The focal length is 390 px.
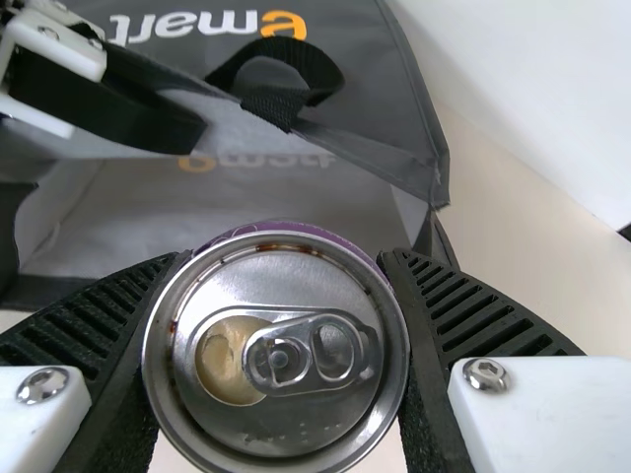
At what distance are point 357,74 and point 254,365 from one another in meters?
0.23

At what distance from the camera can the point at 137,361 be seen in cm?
7.7

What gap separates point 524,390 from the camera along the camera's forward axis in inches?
2.39

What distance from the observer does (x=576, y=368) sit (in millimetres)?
64

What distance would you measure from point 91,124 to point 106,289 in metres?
0.12

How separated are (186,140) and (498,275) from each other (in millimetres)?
318

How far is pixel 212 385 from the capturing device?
0.266ft

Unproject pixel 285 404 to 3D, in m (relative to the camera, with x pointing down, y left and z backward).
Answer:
(0.035, 0.006, -0.081)

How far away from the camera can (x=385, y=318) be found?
85 millimetres

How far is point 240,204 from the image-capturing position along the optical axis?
0.37 meters

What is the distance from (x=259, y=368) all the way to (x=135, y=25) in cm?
31.7

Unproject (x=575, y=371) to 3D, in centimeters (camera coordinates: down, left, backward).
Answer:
(2.2, -4.3, -6.3)

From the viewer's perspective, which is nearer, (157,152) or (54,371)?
(54,371)

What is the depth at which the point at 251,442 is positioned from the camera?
0.08m

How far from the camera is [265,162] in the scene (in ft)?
1.29

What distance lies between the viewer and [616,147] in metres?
0.34

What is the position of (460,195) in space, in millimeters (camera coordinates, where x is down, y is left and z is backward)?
(-44, -158, -422)

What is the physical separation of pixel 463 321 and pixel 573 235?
0.39m

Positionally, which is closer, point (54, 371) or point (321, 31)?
point (54, 371)

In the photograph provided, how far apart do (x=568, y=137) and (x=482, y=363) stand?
15.47 inches

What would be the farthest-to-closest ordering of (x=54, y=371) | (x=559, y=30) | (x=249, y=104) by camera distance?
(x=559, y=30) → (x=249, y=104) → (x=54, y=371)

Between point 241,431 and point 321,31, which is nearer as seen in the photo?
point 241,431

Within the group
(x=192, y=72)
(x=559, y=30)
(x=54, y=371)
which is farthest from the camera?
(x=559, y=30)
